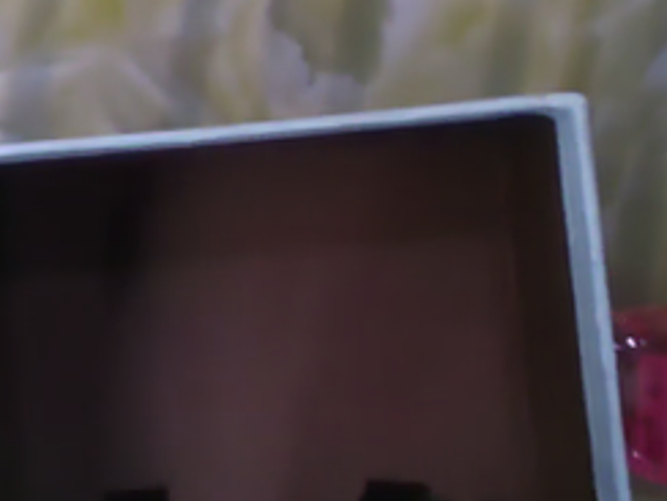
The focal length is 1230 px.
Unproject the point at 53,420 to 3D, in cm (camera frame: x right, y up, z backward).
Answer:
(-6.9, -4.2, -30.7)

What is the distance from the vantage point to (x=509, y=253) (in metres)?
0.314

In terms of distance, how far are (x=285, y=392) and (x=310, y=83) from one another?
0.078 metres

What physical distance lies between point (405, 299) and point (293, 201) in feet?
0.123

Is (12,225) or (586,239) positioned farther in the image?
(12,225)

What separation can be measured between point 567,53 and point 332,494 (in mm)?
126

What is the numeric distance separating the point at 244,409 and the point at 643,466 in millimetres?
97

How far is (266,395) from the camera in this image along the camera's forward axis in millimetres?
310

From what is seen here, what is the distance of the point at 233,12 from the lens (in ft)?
1.018

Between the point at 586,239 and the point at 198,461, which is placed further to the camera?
the point at 198,461

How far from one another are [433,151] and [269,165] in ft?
0.137

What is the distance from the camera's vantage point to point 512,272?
31.4 cm

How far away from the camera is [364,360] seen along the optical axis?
0.312 m

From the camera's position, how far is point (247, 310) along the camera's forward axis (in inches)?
12.19

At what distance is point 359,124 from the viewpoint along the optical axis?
24.3cm

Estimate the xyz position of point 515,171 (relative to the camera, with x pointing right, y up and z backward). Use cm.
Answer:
(4.5, 2.0, -30.9)

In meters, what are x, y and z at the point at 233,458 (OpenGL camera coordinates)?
(-0.025, -0.051, -0.310)

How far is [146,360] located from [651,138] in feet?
0.459

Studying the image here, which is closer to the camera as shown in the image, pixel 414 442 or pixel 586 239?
pixel 586 239

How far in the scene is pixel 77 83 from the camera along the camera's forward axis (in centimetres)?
30.7

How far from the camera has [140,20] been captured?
0.309 meters
